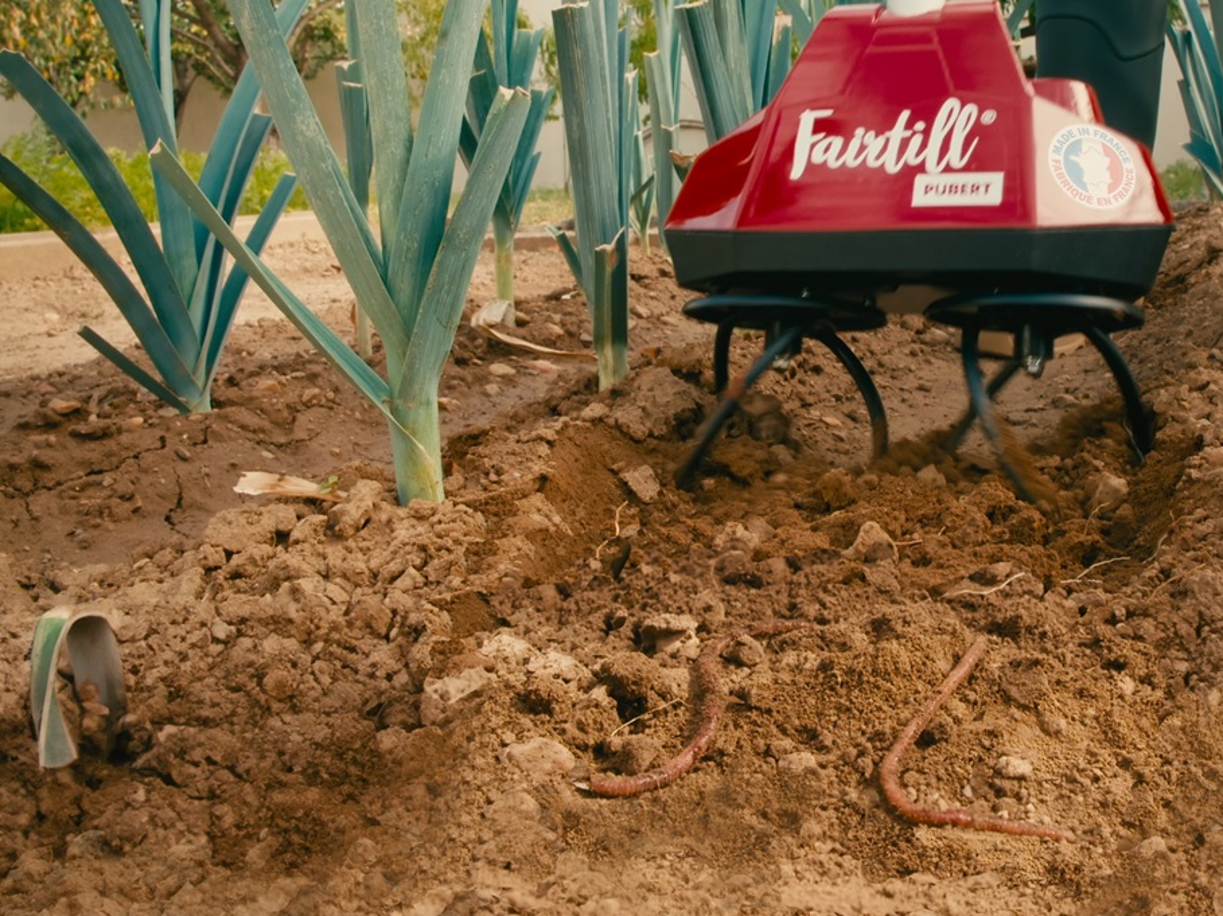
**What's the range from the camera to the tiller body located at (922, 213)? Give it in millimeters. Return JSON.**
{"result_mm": 1071}

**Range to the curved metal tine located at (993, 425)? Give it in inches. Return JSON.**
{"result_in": 43.5}

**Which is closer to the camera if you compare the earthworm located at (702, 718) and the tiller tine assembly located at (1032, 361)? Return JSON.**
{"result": "earthworm"}

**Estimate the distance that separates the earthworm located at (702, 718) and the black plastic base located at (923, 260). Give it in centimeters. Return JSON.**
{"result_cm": 29.3}

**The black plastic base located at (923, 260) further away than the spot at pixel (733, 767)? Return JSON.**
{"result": true}

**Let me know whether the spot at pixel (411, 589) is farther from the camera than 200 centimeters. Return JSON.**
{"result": false}

